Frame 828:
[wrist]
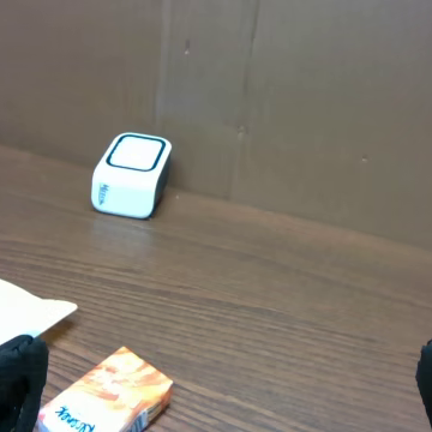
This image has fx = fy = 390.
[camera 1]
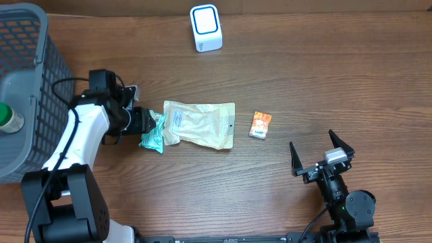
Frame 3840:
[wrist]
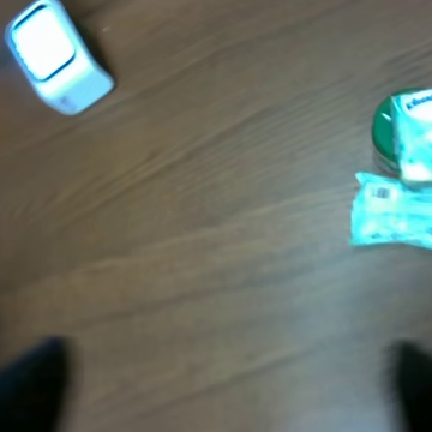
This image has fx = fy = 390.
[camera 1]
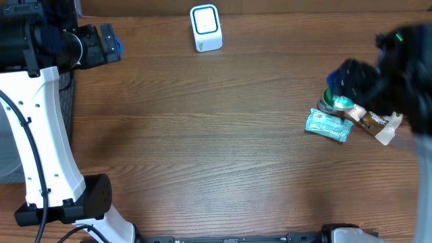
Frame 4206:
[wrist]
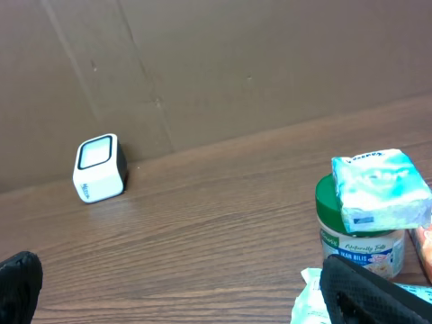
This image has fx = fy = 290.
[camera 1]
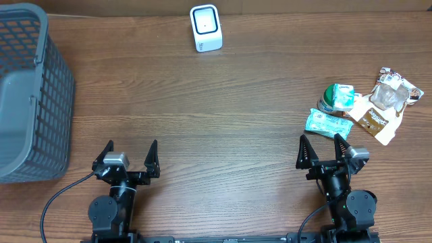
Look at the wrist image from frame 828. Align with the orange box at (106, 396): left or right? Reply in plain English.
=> My answer: left.
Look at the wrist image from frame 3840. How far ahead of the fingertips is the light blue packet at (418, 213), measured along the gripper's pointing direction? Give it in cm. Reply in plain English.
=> About 28.0 cm along the axis.
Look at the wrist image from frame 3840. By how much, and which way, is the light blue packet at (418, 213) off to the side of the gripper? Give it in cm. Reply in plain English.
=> Should be 18.0 cm right.
